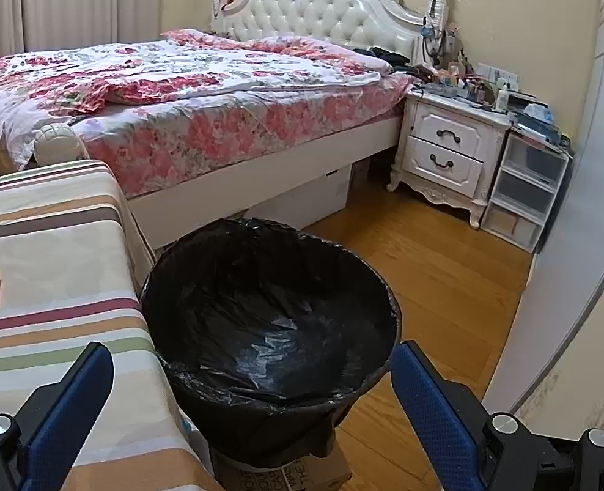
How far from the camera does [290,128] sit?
3.826 feet

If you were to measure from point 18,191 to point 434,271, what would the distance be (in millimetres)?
1382

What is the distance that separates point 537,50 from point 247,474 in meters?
2.22

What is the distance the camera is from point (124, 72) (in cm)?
109.8

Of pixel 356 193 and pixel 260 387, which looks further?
pixel 356 193

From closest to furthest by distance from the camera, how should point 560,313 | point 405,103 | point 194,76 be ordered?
point 560,313
point 194,76
point 405,103

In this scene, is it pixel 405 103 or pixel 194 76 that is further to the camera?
pixel 405 103

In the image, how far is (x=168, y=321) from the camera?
15.27 inches

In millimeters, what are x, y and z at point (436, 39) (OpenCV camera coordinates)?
(783, -1128, 1780)

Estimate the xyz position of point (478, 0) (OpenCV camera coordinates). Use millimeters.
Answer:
(1043, -1346, 1618)

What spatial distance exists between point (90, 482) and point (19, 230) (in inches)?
11.10

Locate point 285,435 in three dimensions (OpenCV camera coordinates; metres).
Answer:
(-0.010, 0.170, 0.307)

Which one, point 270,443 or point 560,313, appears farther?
point 560,313

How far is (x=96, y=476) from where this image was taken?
0.15m

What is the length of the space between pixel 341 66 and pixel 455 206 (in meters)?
0.87

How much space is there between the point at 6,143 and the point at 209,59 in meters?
0.98

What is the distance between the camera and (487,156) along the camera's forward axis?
158.4 cm

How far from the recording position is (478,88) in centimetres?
170.2

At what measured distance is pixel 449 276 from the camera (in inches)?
55.70

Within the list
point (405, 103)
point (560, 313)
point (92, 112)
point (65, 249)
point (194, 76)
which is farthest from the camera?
point (405, 103)

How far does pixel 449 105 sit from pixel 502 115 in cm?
28.7

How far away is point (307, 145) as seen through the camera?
1284 millimetres

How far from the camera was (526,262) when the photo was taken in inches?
61.76
